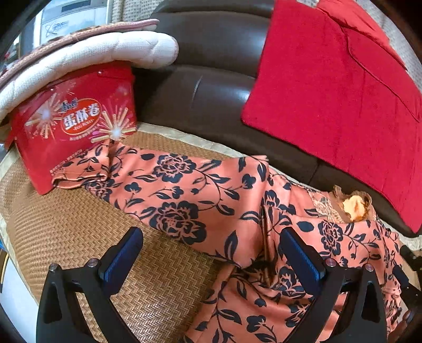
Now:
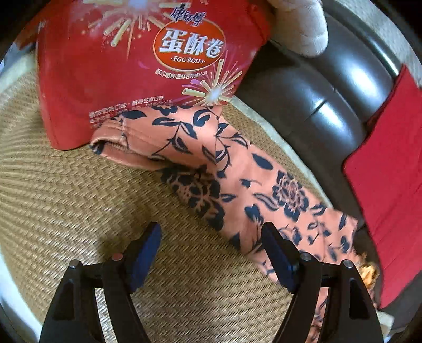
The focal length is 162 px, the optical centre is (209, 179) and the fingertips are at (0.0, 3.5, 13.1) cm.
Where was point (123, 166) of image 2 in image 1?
[68, 189]
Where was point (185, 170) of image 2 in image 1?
[93, 179]
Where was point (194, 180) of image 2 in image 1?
[98, 182]
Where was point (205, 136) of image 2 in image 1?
[102, 159]
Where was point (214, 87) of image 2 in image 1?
[112, 128]
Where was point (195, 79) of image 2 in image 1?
[94, 131]
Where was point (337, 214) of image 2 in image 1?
[233, 160]
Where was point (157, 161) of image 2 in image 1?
[80, 180]
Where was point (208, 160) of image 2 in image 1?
[104, 170]
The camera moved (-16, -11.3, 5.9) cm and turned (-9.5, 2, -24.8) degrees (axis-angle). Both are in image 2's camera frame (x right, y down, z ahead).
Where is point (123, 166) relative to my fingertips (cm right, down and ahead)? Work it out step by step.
Same point in image 1: (68, 189)
Lens distortion: too large to triangulate
Depth ≈ 13.8 cm
Right of the camera ≈ -8.2 cm
Down from the camera ≈ -1.3 cm
Offset = (right, down, depth) − fingertips = (-8.2, -1.3, 13.8) − (0.0, 3.5, 13.1) = (-8.2, -4.8, 0.7) cm
If I closed now, would that point be between the fingertips? no
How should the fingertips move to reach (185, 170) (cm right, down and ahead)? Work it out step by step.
Same point in image 1: (93, 179)
Lens distortion: too large to triangulate
Depth ≈ 14.9 cm
Right of the camera = (x − centre x) × depth ÷ focal length = (185 − 209) × 14.9 ÷ 162 = -2.2 cm
Down from the camera = (y − centre y) × depth ÷ focal length = (170 − 179) × 14.9 ÷ 162 = -0.8 cm
Offset = (right, down, depth) − fingertips = (-2.2, -0.8, 14.9) − (0.0, 3.5, 13.1) = (-2.2, -4.3, 1.8) cm
If I closed now, would that point be between the fingertips? no
